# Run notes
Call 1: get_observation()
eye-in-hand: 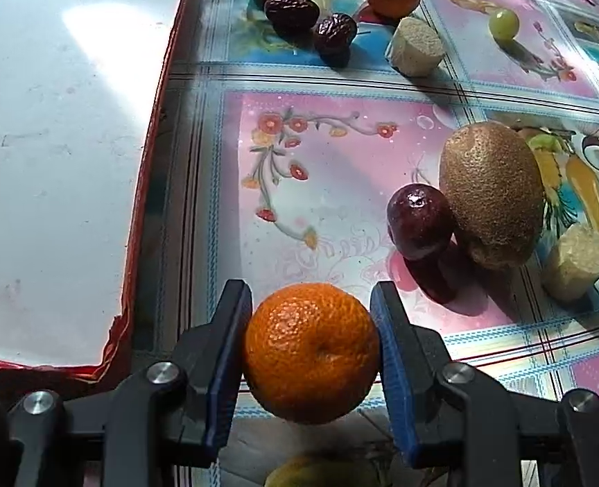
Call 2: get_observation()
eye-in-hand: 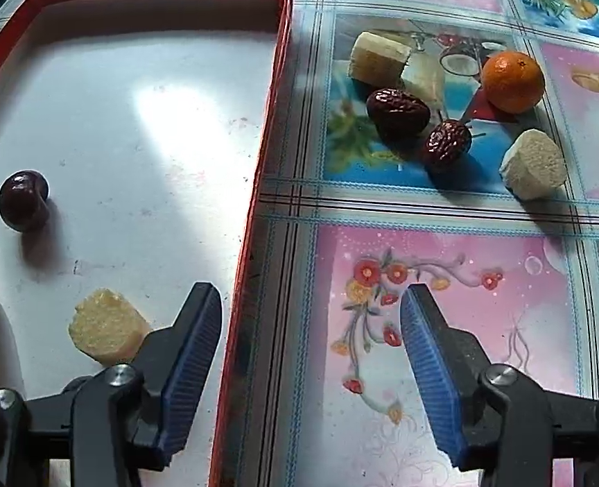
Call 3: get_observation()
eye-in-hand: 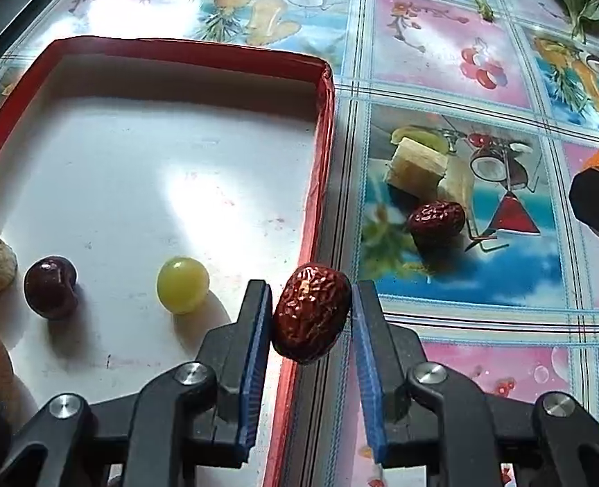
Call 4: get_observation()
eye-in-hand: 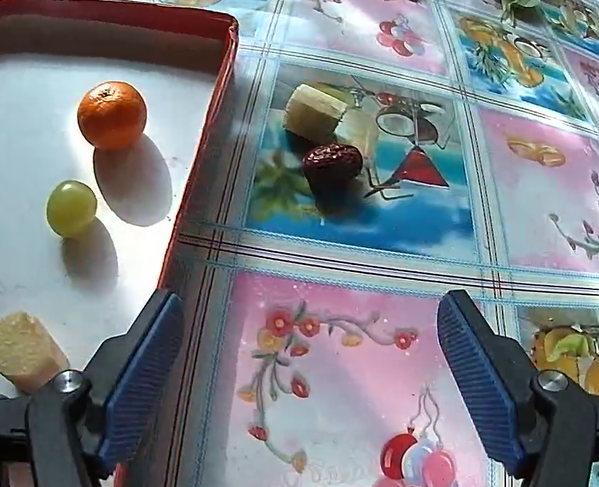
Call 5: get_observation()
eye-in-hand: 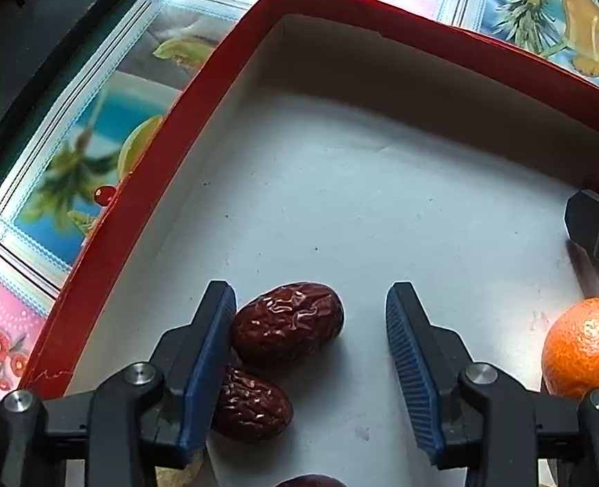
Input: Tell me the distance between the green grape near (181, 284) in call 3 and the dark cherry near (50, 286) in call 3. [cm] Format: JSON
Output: {"result_cm": 6.3}
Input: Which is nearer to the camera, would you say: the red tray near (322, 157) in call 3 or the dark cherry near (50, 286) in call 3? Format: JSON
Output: {"result": "dark cherry"}
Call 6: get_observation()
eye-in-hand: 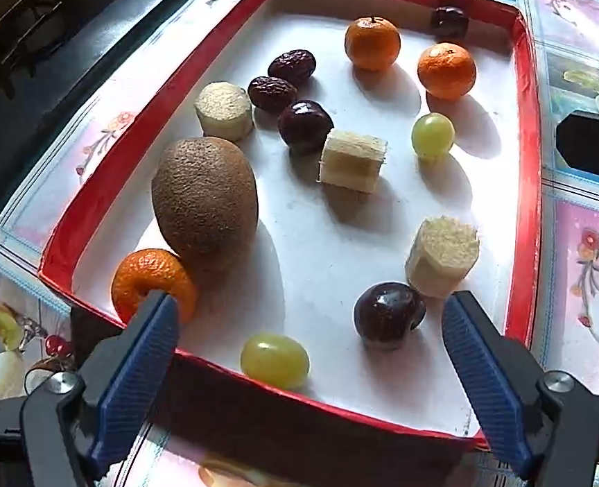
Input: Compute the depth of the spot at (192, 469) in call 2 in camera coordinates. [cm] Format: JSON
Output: {"result_cm": 14.7}
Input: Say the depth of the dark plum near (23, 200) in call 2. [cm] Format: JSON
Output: {"result_cm": 17.1}
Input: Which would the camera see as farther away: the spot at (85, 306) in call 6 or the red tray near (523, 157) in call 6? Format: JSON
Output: {"result": "red tray near (523, 157) in call 6"}
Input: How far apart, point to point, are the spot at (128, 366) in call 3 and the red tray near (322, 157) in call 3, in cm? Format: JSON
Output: {"result_cm": 13.6}
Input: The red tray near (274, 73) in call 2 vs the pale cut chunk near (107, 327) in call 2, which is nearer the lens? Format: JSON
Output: {"result": "pale cut chunk"}
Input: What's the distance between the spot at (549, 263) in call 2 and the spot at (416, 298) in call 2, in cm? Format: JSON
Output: {"result_cm": 10.9}
